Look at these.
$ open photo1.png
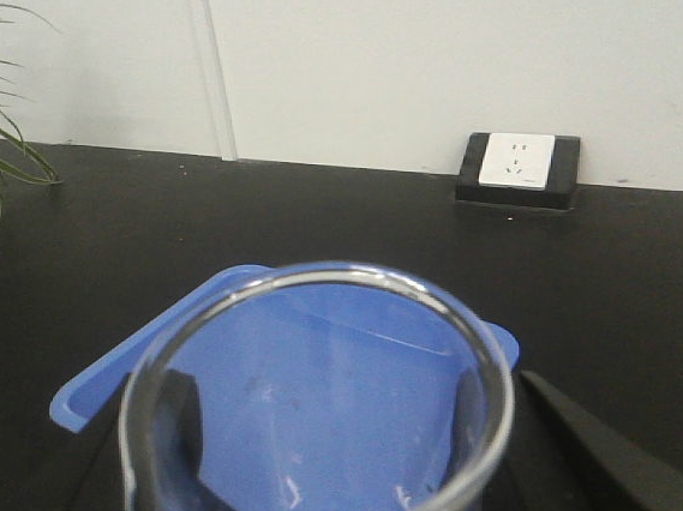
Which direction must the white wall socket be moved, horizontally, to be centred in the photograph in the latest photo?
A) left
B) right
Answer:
A
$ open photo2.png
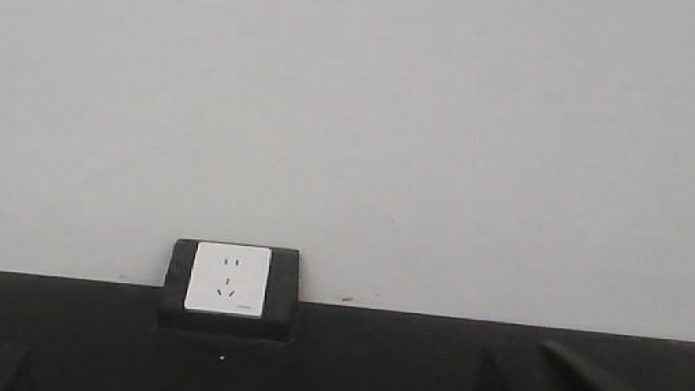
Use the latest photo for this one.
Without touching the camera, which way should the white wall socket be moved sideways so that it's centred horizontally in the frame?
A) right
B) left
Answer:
A
